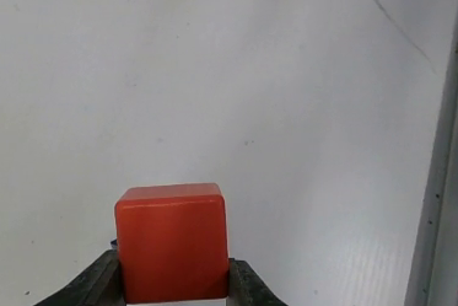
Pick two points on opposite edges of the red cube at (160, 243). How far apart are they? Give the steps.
True span ≈ 2.9 cm
Edges: (118, 246), (226, 239)
Span in pixels = √((226 - 118)² + (246 - 239)²) = 108 px
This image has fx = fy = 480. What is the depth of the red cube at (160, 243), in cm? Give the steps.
Distance = focal length · true span / span in pixels = 480 · 2.9 / 108 = 12.9 cm
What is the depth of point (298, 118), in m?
0.364
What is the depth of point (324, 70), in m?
0.381
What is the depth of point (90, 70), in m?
0.362
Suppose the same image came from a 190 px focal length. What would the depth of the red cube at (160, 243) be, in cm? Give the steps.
Distance = focal length · true span / span in pixels = 190 · 2.9 / 108 = 5.1 cm
